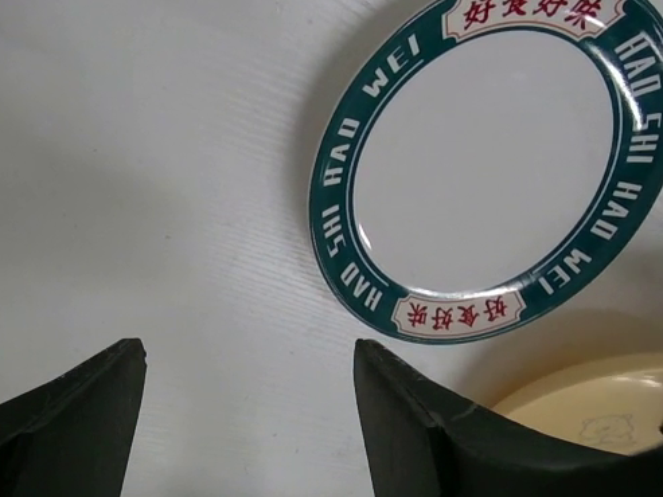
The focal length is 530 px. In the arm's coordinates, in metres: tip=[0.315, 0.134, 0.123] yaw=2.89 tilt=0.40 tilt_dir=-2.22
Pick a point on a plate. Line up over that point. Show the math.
Plate: at (496, 151)
Going straight down, the gripper lands at: (214, 210)
Offset right in the picture ≈ 0.134 m
Offset up in the picture ≈ 0.022 m
Picture right, in the arm's axes = (cos(yaw), sin(yaw)) = (cos(2.89), sin(2.89)) = (-0.969, 0.249)
Picture up, in the arm's axes = (-sin(yaw), cos(yaw)) = (-0.249, -0.969)
Move = offset right * picture right + offset up * picture up = 0.134 * (-0.969, 0.249) + 0.022 * (-0.249, -0.969) = (-0.135, 0.012) m
New position = tip + move = (0.315, 0.134) + (-0.135, 0.012) = (0.180, 0.146) m
Length of the move = sqrt((-0.135)^2 + 0.012^2) = 0.136 m
Already lined up (within 0.02 m)? 0.136 >= 0.02, so no
